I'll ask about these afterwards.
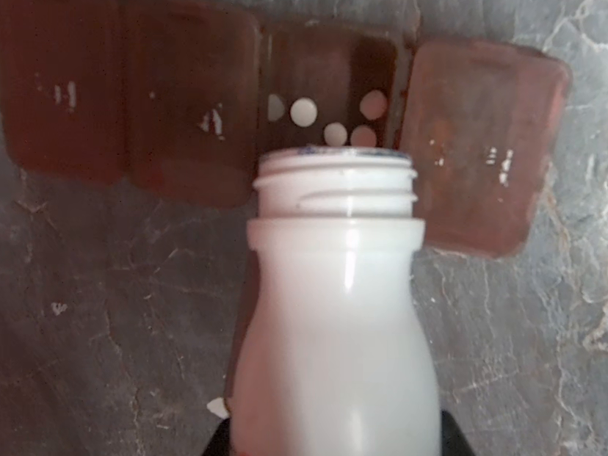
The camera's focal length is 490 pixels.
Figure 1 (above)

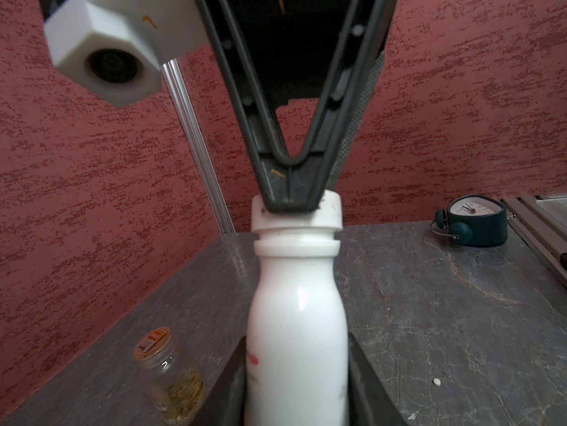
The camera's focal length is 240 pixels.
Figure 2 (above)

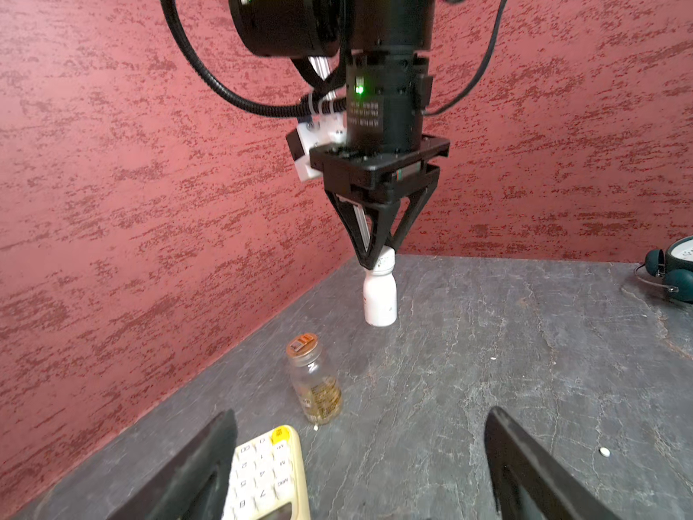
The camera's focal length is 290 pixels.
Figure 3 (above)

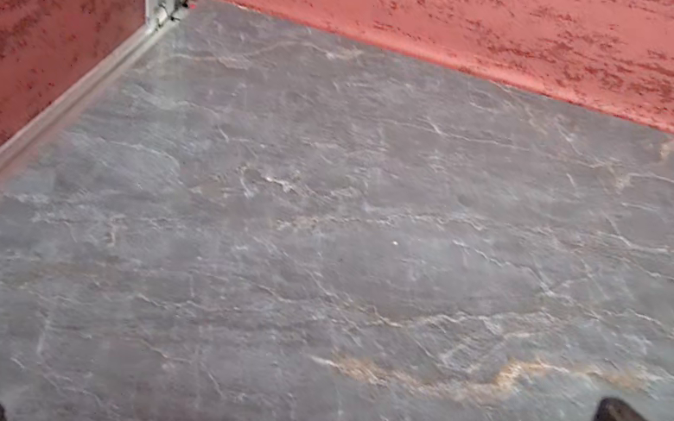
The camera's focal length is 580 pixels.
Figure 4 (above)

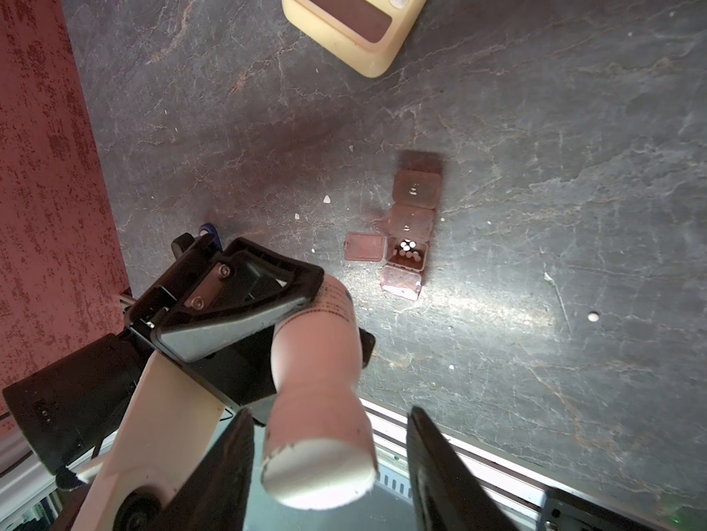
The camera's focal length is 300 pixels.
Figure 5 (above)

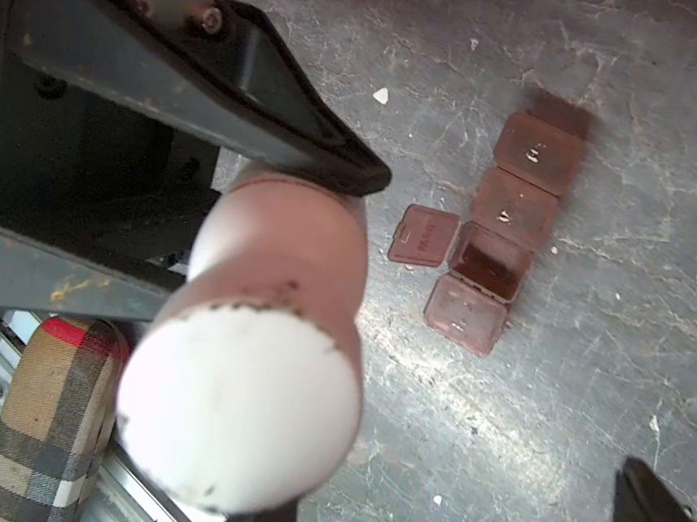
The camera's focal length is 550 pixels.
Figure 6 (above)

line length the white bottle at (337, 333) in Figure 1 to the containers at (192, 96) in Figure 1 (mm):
54
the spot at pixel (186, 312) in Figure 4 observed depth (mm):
311
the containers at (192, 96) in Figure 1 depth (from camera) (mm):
100
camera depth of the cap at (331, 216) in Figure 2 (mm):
74
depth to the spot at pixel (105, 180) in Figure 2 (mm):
513
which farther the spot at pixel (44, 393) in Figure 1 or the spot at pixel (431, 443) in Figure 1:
spot at pixel (44, 393) in Figure 1
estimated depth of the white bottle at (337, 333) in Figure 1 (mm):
73
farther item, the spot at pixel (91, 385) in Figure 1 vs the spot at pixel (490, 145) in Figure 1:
spot at pixel (91, 385) in Figure 1
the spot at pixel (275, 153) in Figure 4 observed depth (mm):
406
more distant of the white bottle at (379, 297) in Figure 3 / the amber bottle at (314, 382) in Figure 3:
amber bottle
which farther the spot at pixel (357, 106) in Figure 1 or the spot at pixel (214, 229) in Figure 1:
spot at pixel (214, 229) in Figure 1
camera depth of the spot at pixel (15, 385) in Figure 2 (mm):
387
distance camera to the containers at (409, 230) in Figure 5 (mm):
282
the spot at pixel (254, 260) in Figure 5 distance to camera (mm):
152
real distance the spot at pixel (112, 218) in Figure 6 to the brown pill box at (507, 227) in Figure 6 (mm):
176
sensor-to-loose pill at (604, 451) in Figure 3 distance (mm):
241
